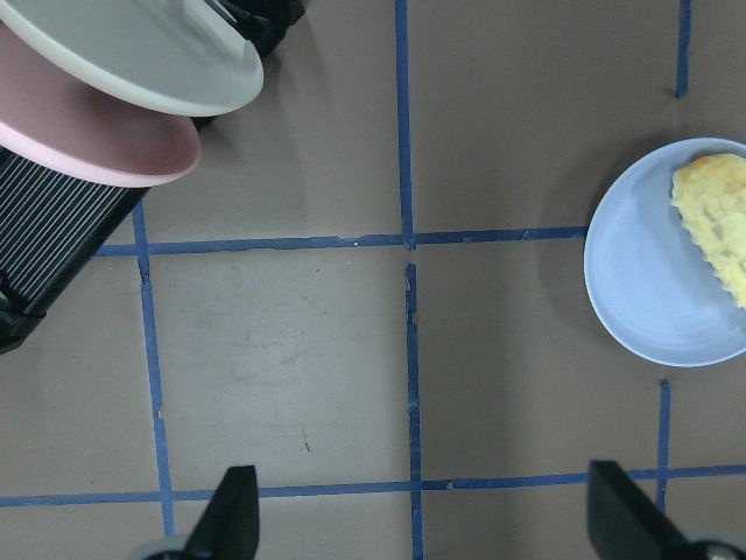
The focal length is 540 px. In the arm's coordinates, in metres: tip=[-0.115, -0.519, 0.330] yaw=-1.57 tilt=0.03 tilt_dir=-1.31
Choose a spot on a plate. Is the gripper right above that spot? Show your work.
Plate: at (659, 298)
Going straight down, the gripper lands at: (383, 305)
Error right in the picture ≈ 0.253 m
Error up in the picture ≈ 0.002 m
Picture right, in the arm's axes = (cos(yaw), sin(yaw)) = (cos(-1.57), sin(-1.57)) = (0.001, -1.000)
Picture up, in the arm's axes = (-sin(yaw), cos(yaw)) = (1.000, 0.001)
Move = error right × picture right + error up × picture up = 0.253 × (0.001, -1.000) + 0.002 × (1.000, 0.001) = (0.002, -0.253) m
Goal = tip + move = (-0.115, -0.519) + (0.002, -0.253) = (-0.113, -0.772) m
Distance to move = √(0.002² + (-0.253)²) = 0.253 m
Lined up (within 0.02 m)? 0.253 ≥ 0.02, so no
